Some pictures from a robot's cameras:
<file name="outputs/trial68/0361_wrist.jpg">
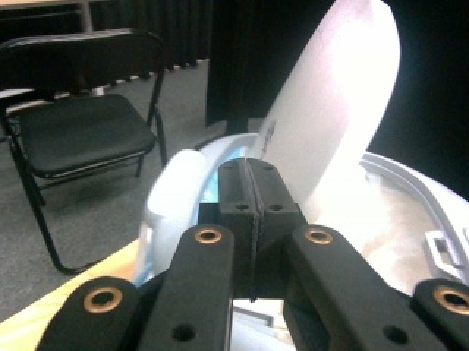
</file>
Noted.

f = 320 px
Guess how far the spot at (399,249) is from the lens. 9.6 inches
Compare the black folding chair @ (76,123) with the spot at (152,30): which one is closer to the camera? the black folding chair @ (76,123)
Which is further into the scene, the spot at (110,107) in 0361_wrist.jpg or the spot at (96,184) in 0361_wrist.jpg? the spot at (96,184) in 0361_wrist.jpg
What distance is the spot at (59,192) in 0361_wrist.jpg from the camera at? 52.8 inches
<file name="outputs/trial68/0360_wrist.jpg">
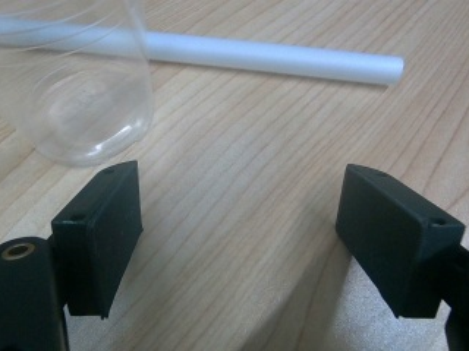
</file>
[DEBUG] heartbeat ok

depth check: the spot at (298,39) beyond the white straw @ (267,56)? yep
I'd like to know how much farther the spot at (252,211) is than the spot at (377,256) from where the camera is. 1.2 inches
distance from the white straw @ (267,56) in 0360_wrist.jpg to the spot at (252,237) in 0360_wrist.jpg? 2.9 inches
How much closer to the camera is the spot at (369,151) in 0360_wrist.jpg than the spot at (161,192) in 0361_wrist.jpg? 2.6 inches
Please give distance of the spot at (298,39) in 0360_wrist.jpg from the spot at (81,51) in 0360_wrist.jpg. 3.8 inches
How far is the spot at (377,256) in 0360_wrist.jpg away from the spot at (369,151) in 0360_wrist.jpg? 2.2 inches
